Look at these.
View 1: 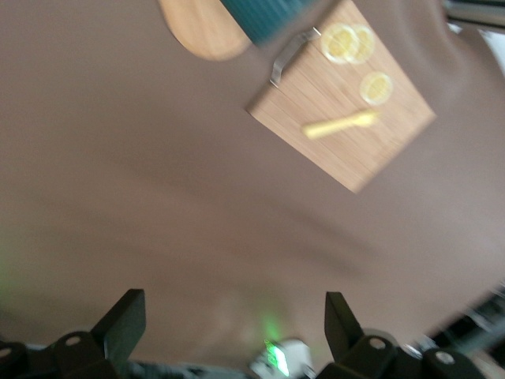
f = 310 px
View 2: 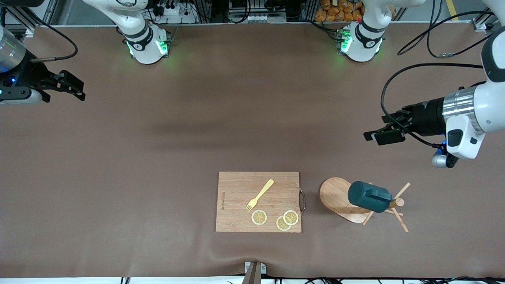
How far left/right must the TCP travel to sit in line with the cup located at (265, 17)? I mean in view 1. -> 0.7 inches to the right, roughly.
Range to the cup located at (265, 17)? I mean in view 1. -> Somewhere near 8.8 inches.
